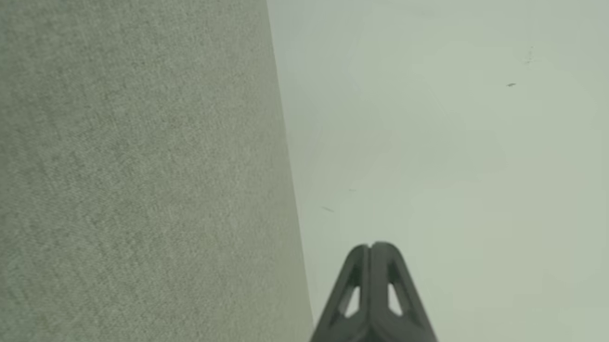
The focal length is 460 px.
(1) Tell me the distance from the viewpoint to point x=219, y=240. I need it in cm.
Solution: 31.4cm.
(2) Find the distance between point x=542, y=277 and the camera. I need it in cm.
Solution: 59.1cm.
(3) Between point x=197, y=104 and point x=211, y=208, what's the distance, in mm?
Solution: 66mm.
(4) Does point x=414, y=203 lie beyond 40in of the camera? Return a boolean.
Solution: False
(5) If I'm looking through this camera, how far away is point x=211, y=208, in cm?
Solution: 30.4cm.
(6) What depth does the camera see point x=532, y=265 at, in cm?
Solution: 59.1cm.
